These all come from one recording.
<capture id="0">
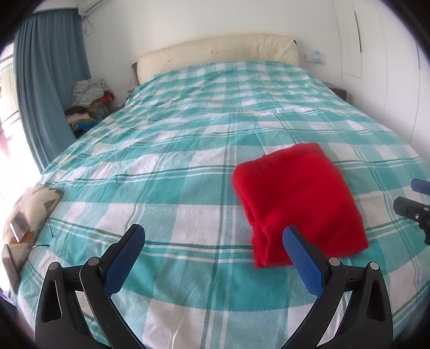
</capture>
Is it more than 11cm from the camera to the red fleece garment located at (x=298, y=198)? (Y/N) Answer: Y
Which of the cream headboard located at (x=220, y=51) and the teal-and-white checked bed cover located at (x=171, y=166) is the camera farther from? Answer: cream headboard
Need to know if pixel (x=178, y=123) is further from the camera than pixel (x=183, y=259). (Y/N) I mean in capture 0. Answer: Y
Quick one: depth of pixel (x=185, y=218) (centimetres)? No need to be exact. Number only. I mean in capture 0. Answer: 27
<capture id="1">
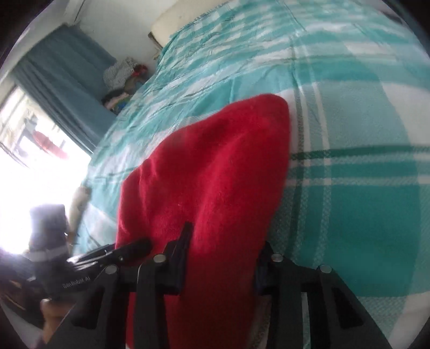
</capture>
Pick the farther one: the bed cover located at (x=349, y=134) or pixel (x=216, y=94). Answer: pixel (x=216, y=94)
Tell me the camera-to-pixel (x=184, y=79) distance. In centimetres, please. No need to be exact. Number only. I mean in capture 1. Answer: 44
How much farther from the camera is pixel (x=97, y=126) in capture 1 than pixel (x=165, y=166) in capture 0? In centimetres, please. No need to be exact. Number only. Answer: 99
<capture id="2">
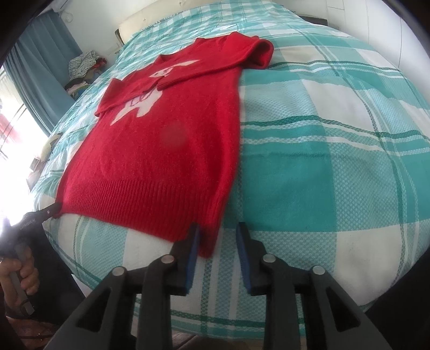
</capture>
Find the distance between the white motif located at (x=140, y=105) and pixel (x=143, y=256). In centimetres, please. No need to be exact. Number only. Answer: 24
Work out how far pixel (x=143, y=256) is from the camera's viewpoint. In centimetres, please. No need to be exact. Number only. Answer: 12
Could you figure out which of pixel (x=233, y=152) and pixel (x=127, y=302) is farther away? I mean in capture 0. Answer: pixel (x=233, y=152)
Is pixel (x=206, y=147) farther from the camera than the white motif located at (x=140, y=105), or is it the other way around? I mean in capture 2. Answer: white motif located at (x=140, y=105)
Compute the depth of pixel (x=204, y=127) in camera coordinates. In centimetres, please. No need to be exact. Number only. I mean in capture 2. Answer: 15
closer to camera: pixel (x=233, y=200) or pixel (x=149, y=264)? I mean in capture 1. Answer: pixel (x=149, y=264)
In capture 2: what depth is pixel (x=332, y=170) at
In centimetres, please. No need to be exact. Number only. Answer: 10
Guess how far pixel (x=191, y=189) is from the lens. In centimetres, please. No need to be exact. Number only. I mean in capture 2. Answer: 13
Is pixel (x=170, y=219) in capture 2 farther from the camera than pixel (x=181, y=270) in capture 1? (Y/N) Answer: Y
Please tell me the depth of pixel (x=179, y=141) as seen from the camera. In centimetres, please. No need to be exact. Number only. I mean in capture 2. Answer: 15
